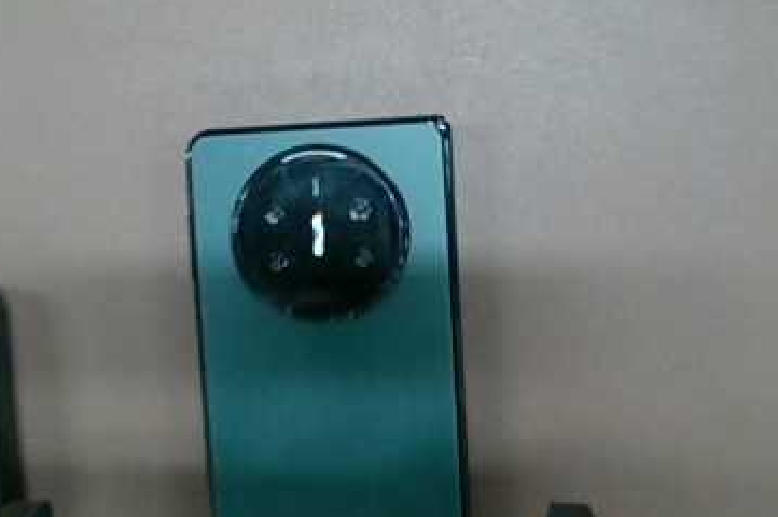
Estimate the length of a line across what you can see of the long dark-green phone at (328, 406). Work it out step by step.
True size ≈ 6.6 cm
Opposite edges: (204, 414), (462, 399)
Size in the image = √((462 - 204)² + (414 - 399)²) = 258 px
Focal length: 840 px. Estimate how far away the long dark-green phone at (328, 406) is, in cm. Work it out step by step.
Depth = focal length · true size / size in the image = 840 · 6.6 / 258 = 21.5 cm
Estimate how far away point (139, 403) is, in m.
0.236
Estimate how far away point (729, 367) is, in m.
0.228
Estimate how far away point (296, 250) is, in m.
0.201
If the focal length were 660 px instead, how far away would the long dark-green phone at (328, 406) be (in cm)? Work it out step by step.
Depth = focal length · true size / size in the image = 660 · 6.6 / 258 = 16.9 cm
